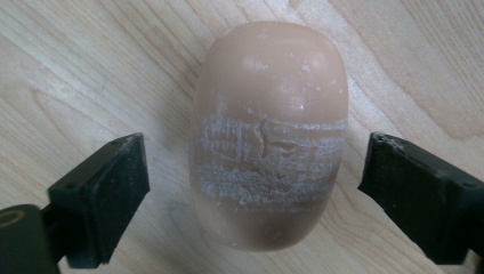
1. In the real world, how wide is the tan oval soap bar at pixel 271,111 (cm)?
4.8
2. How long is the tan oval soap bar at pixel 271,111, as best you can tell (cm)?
7.3
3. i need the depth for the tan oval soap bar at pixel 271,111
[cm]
7.0
